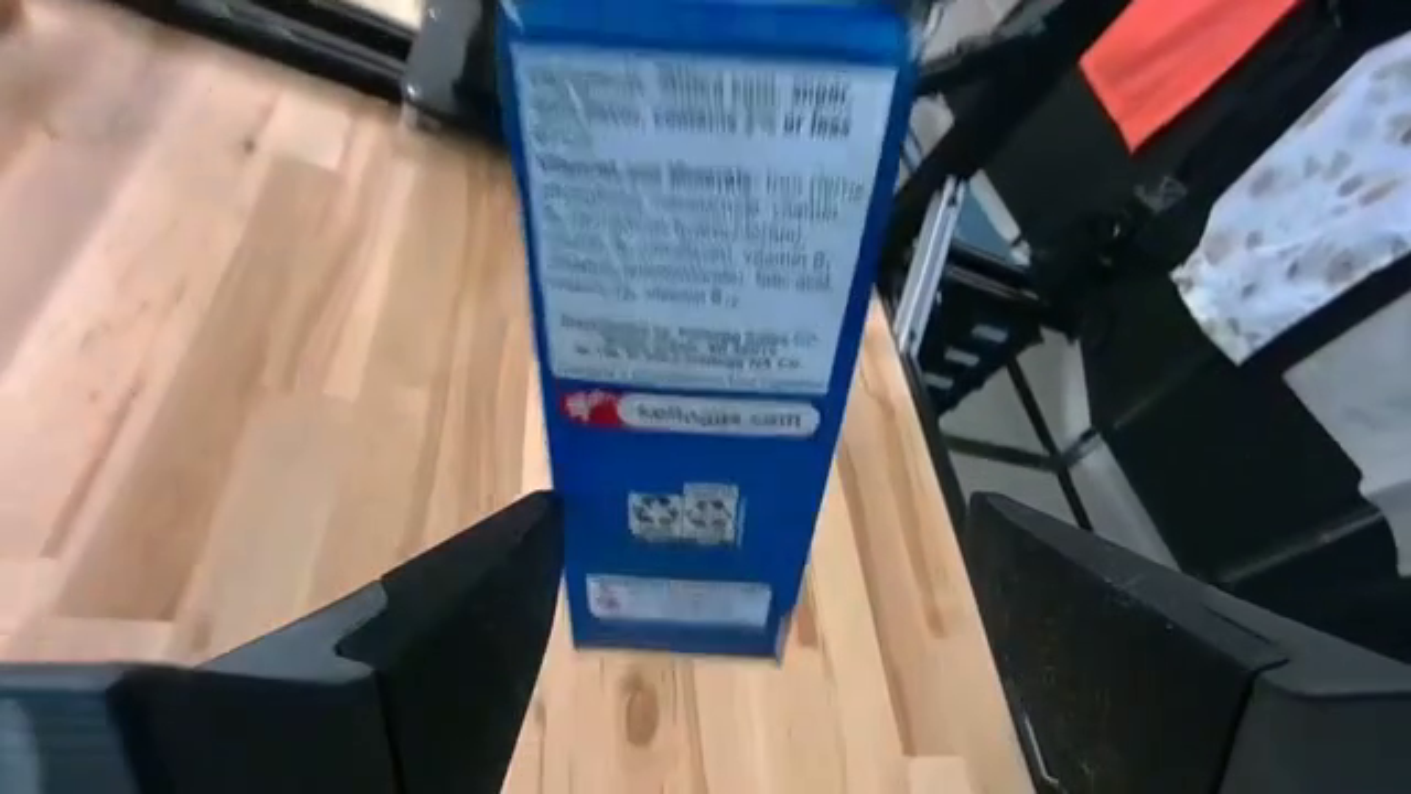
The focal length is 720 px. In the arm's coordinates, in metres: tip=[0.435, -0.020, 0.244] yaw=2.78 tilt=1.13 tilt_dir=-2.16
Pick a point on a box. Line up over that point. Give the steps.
Box: at (695, 309)
Spot straight below the gripper: (772, 531)
Error right in the image ~ -0.025 m
Error up in the image ~ 0.013 m
Image right, in the arm's axes = (cos(yaw), sin(yaw)) = (cos(2.78), sin(2.78)) = (-0.935, 0.354)
Image up, in the arm's axes = (-sin(yaw), cos(yaw)) = (-0.354, -0.935)
Move = error right * image right + error up * image up = -0.025 * (-0.935, 0.354) + 0.013 * (-0.354, -0.935) = (0.019, -0.021) m
Goal = tip + move = (0.435, -0.020) + (0.019, -0.021) = (0.454, -0.041) m
Distance to move = sqrt(0.019**2 + (-0.021)**2) = 0.028 m
Lined up already (within 0.02 m)? 0.028 >= 0.02, so no
